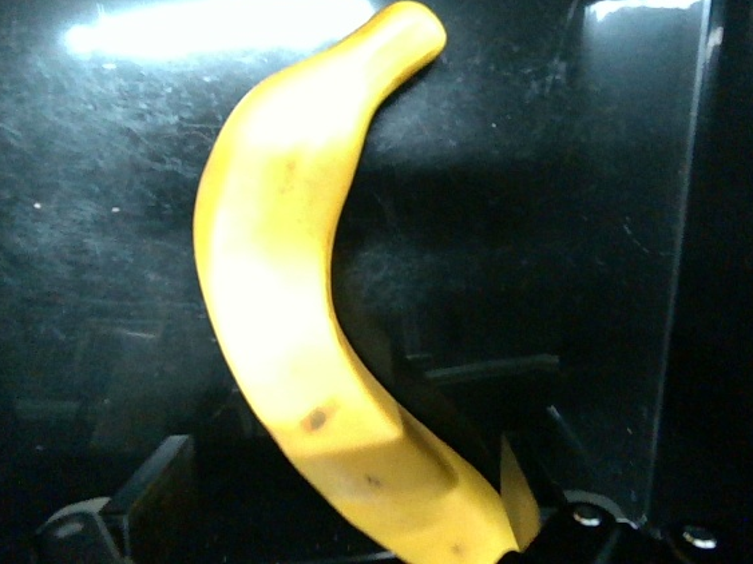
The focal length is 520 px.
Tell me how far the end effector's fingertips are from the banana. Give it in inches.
3.6in
